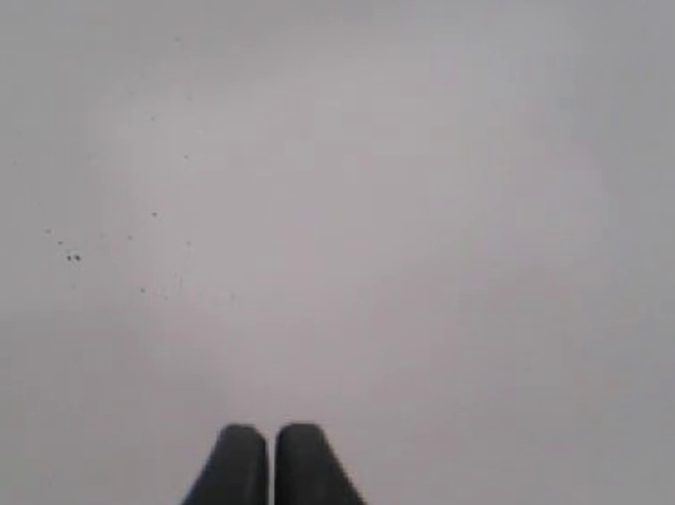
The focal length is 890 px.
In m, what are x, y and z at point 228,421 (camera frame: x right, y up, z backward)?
(-0.075, -0.116, -0.606)

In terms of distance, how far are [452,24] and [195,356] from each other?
10.65 inches

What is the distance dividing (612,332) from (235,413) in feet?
0.816

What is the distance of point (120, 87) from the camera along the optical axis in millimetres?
558

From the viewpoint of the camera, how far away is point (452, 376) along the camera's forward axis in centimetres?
57.8

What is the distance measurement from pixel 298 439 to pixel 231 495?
0.57 inches

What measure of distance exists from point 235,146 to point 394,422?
8.24 inches

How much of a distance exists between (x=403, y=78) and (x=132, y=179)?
0.609ft

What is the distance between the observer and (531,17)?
1.687 feet

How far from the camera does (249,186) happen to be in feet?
1.845

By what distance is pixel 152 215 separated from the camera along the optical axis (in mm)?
577

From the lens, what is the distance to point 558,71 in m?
0.519

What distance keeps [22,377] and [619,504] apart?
411 millimetres

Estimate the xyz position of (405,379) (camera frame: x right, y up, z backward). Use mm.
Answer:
(44, -83, -584)

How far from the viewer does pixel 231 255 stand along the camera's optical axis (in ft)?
1.888

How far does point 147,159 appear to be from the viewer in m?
0.568

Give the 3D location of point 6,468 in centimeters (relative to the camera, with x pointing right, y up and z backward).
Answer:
(-24.4, -15.9, -64.6)

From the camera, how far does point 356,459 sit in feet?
1.972
